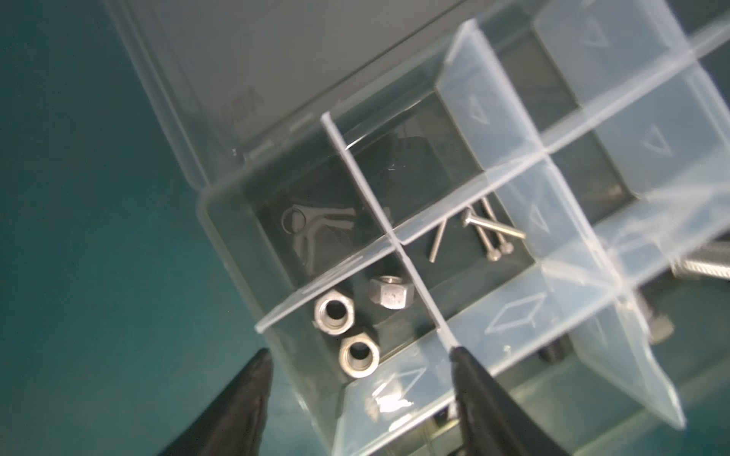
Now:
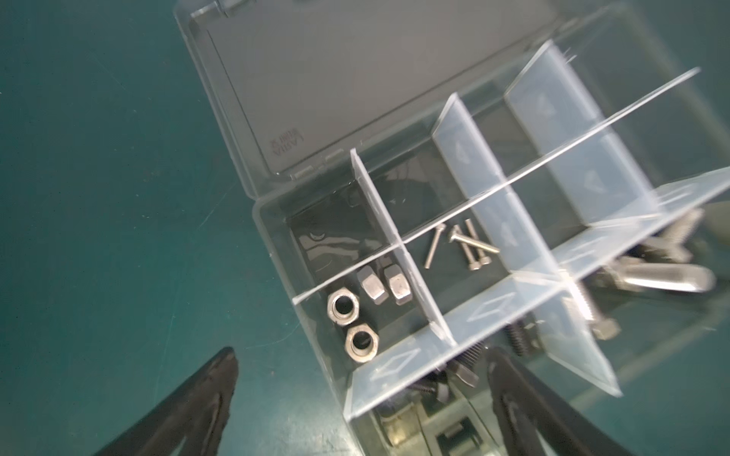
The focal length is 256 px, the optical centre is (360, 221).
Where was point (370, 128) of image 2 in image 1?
[353, 81]
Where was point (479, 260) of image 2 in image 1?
[499, 247]
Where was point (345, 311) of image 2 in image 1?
[338, 316]
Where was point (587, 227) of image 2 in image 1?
[637, 197]
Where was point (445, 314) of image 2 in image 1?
[453, 318]
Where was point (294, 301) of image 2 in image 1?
[259, 329]
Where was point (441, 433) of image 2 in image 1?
[452, 452]
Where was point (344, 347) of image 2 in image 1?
[337, 360]
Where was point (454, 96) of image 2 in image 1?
[470, 26]
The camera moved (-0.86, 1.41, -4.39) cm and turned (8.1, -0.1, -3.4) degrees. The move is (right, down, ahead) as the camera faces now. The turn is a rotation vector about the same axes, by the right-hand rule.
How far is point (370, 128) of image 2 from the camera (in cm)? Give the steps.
Same point in image 1: (353, 81)
Lens distortion: small, but non-square pixels can throw off triangulation
Depth by eye ≈ 21.5 cm
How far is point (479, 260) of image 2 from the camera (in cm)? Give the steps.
Same point in image 1: (499, 247)
Lens distortion: small
Corrected for the turn = (499, 247) rotated by (-8.1, 0.1, 3.4) degrees = (500, 293)
Parallax in y = 293 − 260 = 33 px
Pixels from centre = 293 − 221 = 72 px
Depth = (focal length × move down − pixels from centre × move ahead) ÷ parallax = (256 × 1.41 − 72 × (-4.39)) ÷ 33 = (360.96 − (-316.08)) ÷ 33 = 677.04 ÷ 33 = 20.5 cm
